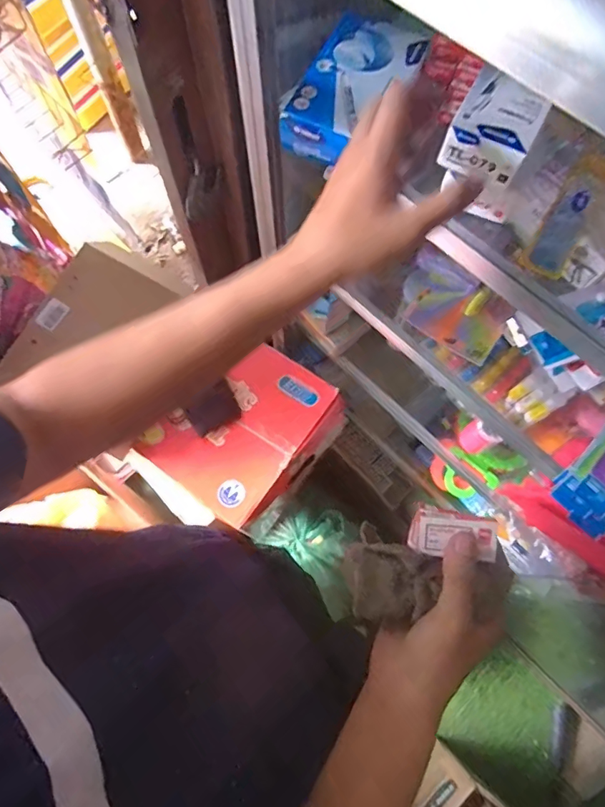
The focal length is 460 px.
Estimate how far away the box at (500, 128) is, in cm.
36.9
